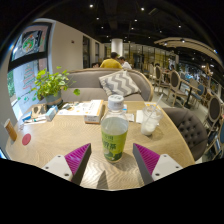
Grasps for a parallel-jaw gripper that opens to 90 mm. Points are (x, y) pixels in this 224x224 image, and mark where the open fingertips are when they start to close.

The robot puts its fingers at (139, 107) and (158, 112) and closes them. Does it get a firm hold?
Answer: Yes

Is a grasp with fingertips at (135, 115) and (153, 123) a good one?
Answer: No

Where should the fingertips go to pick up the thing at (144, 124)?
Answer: [[139, 107], [156, 115]]

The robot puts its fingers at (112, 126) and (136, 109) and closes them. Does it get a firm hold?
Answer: No

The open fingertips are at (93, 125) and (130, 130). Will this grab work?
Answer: No

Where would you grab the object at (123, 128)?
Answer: [[101, 114], [128, 115]]

